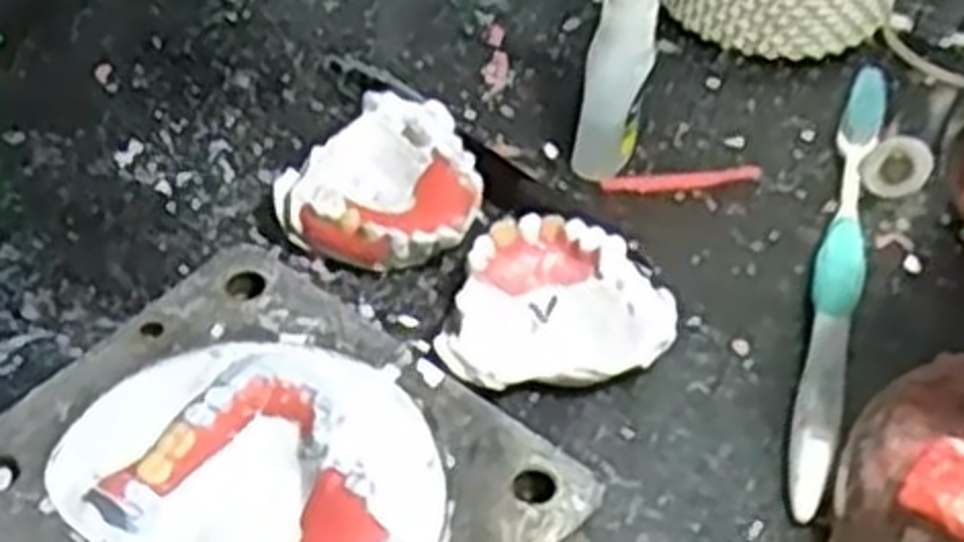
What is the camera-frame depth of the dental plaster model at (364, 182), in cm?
44.8
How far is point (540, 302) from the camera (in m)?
0.399
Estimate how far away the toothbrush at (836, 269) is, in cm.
43.0
